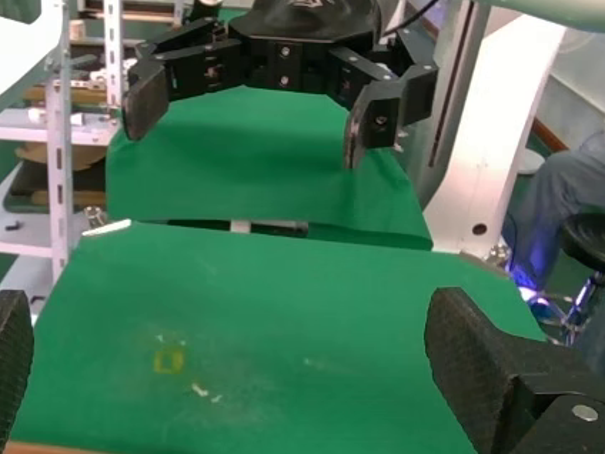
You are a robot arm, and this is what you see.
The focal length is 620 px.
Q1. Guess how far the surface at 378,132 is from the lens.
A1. around 12.0 inches

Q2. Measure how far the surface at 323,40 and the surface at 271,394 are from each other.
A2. around 16.3 inches

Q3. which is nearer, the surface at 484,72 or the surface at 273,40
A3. the surface at 273,40

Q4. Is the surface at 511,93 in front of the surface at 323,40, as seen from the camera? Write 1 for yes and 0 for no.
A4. 0

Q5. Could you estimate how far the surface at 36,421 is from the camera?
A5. around 21.7 inches

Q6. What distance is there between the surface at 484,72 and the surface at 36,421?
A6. around 62.2 inches

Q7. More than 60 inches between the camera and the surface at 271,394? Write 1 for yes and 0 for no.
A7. 0

